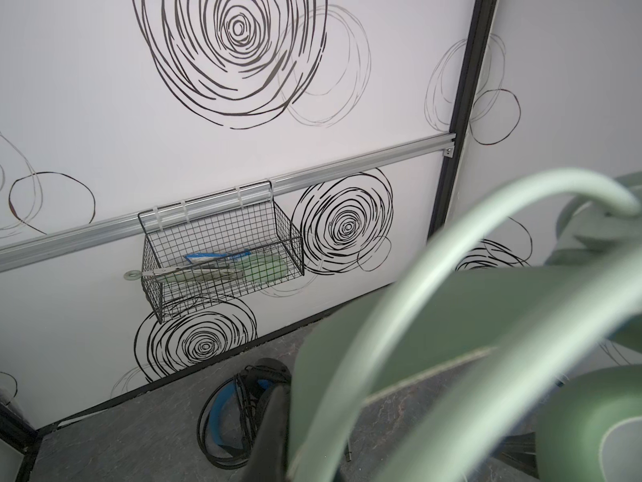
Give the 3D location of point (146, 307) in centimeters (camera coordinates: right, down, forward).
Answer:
(-41.9, 14.9, 59.7)

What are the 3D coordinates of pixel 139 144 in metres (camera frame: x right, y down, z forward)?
(-0.322, -0.159, 0.445)

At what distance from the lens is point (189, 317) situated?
2.169 ft

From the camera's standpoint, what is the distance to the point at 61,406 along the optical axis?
0.59 m

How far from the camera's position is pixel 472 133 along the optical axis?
2.438 ft

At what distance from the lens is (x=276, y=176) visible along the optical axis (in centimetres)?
57.7

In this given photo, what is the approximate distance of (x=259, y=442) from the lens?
0.07 metres

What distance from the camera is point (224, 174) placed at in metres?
0.54

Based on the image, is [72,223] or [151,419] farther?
[151,419]

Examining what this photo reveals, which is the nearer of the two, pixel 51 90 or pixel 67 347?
pixel 51 90

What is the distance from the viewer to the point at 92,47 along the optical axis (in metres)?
0.36

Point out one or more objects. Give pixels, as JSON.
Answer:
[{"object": "black headphones", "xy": [239, 417]}]

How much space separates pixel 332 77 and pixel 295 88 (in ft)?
0.27

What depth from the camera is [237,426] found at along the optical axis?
1.868ft

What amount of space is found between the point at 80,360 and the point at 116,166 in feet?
1.50

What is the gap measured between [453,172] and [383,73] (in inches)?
13.76

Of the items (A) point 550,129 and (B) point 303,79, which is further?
(A) point 550,129

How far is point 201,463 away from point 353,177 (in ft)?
2.24
